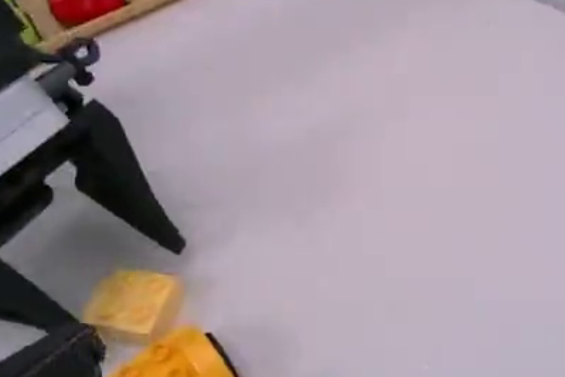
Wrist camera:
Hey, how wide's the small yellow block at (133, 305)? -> 41 mm
